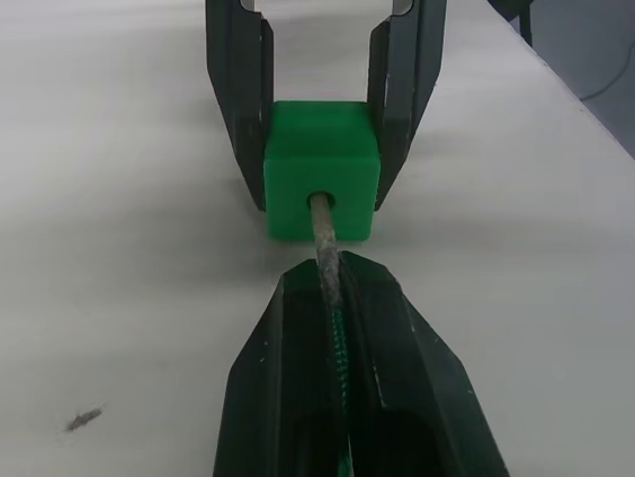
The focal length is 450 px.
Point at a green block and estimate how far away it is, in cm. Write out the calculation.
Location: (323, 141)
Endpoints: (265, 171), (379, 171)
Apparent span = 379 - 265 = 114 px
Actual span ≈ 2.8 cm
Depth = focal length × actual span / apparent span = 450 × 2.8 / 114 = 11.1 cm
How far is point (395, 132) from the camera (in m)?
0.111
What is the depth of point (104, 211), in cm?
13.8
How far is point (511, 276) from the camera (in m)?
0.115
